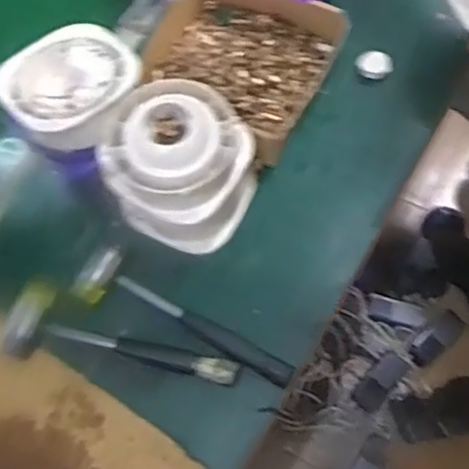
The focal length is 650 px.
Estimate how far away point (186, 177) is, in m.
0.63
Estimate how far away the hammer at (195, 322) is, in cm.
69.7
